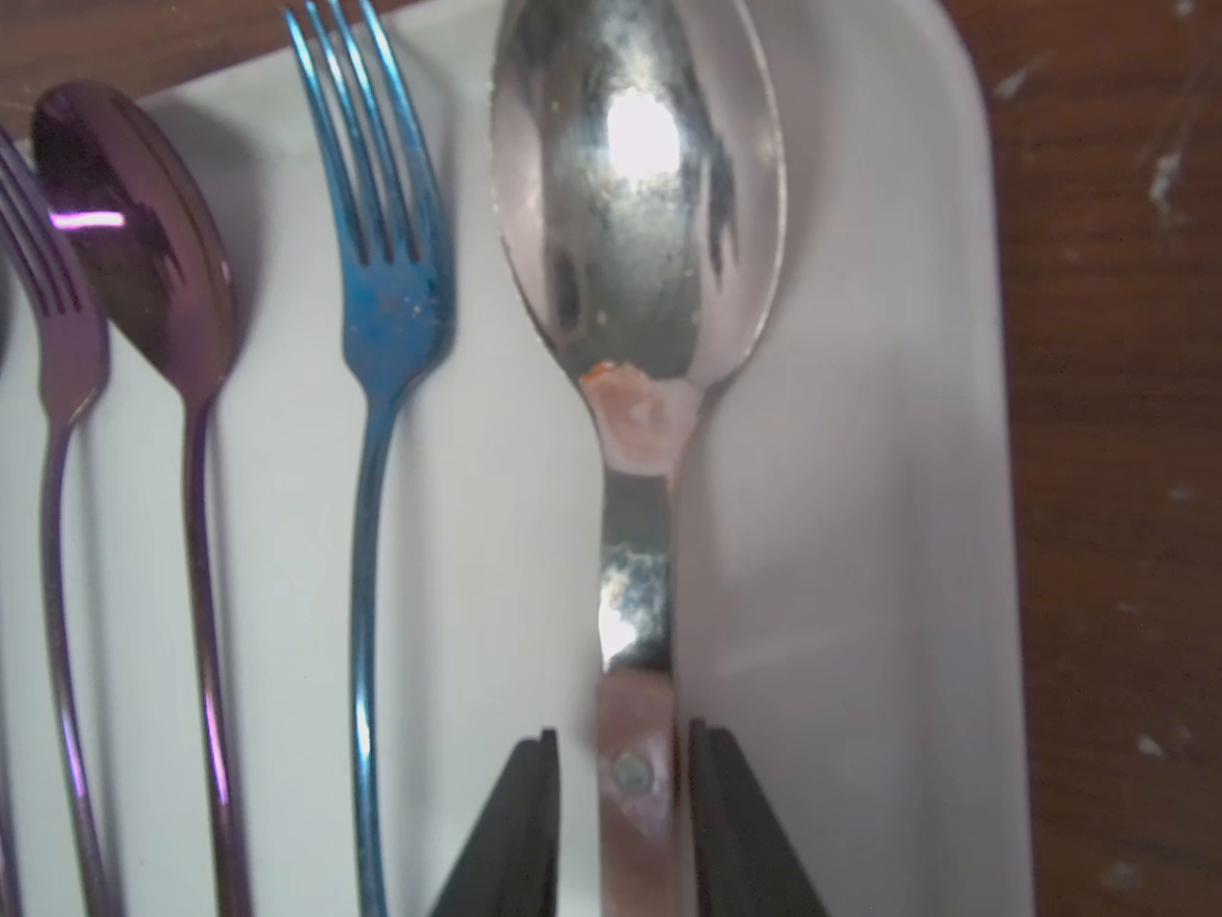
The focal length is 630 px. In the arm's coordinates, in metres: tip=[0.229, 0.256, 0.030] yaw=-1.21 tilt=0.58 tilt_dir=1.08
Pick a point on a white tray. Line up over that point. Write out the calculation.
White tray: pixel (848, 648)
Spot straight below the gripper: (600, 771)
Offset right in the image ≈ 0.034 m
Offset up in the image ≈ 0.018 m
Image right, in the arm's axes = (cos(yaw), sin(yaw)) = (cos(-1.21), sin(-1.21)) = (0.353, -0.936)
Image up, in the arm's axes = (-sin(yaw), cos(yaw)) = (0.936, 0.353)
Move = offset right * image right + offset up * image up = 0.034 * (0.353, -0.936) + 0.018 * (0.936, 0.353) = (0.029, -0.025) m
New position = tip + move = (0.229, 0.256) + (0.029, -0.025) = (0.258, 0.231) m
Length of the move = sqrt(0.029^2 + (-0.025)^2) = 0.038 m
Lined up before the move (within 0.02 m)? 0.038 >= 0.02, so no
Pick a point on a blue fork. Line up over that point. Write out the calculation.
Blue fork: pixel (390, 220)
Spot straight below the gripper: (600, 771)
Offset right in the image ≈ -0.042 m
Offset up in the image ≈ 0.080 m
Image right, in the arm's axes = (cos(yaw), sin(yaw)) = (cos(-1.21), sin(-1.21)) = (0.353, -0.936)
Image up, in the arm's axes = (-sin(yaw), cos(yaw)) = (0.936, 0.353)
Move = offset right * image right + offset up * image up = -0.042 * (0.353, -0.936) + 0.080 * (0.936, 0.353) = (0.060, 0.068) m
New position = tip + move = (0.229, 0.256) + (0.060, 0.068) = (0.289, 0.324) m
Length of the move = sqrt(0.060^2 + 0.068^2) = 0.091 m
Lined up before the move (within 0.02 m)? 0.091 >= 0.02, so no
